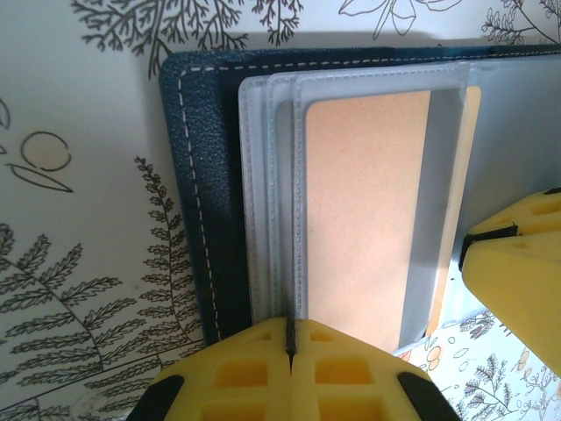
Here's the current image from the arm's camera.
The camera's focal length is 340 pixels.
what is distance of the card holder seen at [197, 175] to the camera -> 7.3 centimeters
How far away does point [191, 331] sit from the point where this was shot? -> 8.7 centimeters
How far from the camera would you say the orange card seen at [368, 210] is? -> 9.2 centimeters
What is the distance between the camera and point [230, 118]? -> 7.2 centimeters
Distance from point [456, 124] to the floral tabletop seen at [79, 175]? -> 10.1 centimeters
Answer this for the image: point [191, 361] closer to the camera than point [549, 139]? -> yes
